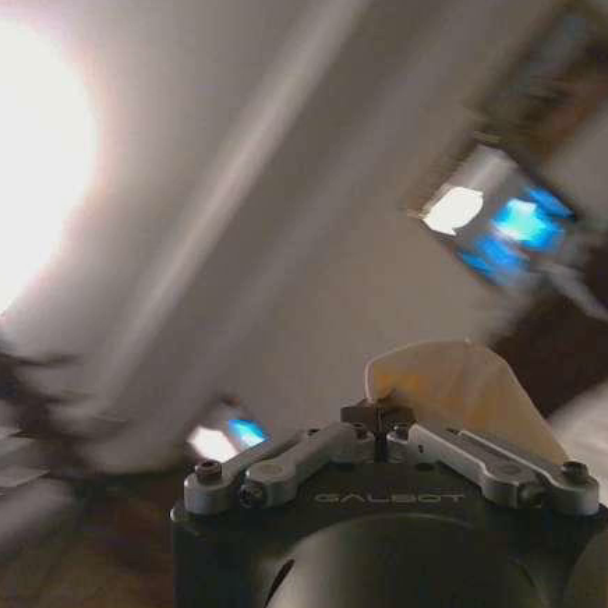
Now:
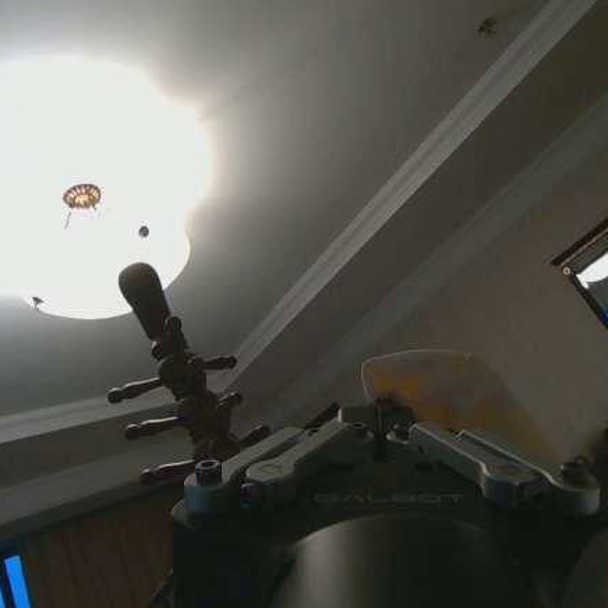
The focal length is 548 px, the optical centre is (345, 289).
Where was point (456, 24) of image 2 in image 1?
out of view
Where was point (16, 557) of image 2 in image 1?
out of view
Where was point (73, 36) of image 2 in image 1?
out of view
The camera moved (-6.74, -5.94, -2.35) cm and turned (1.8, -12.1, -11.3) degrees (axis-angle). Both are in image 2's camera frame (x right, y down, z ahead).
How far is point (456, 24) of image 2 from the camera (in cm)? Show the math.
Same point in image 1: out of view, so can't triangulate
Depth by eye ≈ 231.9 cm
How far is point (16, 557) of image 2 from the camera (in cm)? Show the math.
Same point in image 1: out of view, so can't triangulate
Depth by eye ≈ 415.7 cm
